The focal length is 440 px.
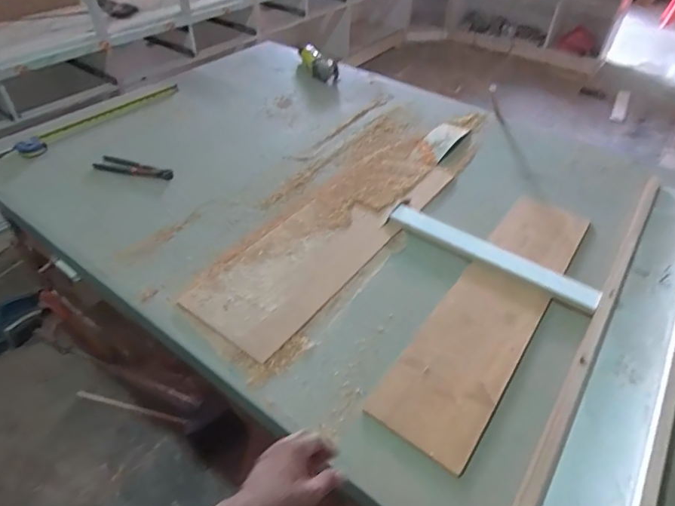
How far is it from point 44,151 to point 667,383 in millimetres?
1725

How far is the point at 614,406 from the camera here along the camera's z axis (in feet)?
2.347

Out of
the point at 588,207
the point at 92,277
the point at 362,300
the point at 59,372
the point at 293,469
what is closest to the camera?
the point at 293,469

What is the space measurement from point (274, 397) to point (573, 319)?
0.582 metres

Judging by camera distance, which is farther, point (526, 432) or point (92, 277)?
point (92, 277)

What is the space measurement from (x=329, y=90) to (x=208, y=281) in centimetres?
114.0

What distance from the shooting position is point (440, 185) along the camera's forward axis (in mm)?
1192

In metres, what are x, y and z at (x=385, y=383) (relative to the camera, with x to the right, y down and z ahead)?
(0.080, 0.217, 0.742)

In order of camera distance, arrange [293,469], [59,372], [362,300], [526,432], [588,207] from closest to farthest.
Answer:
[293,469] → [526,432] → [362,300] → [588,207] → [59,372]

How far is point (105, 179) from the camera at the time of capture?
1260 mm

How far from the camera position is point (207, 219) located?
1086 millimetres

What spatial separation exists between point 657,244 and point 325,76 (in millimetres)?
1277

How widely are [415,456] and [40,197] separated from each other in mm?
1213

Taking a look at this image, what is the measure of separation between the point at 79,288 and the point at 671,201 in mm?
1493

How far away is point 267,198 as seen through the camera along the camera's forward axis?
1.136 meters

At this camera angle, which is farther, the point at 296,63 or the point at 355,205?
the point at 296,63

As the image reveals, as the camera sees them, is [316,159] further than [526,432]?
Yes

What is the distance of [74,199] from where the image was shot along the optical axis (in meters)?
1.279

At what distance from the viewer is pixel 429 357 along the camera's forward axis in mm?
776

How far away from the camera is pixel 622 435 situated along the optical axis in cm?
67.3

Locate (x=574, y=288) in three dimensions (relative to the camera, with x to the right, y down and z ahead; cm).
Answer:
(47.9, 7.1, 89.0)

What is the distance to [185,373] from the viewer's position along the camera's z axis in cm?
174.9

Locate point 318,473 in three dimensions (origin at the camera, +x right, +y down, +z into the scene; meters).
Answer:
(-0.022, 0.262, 0.530)
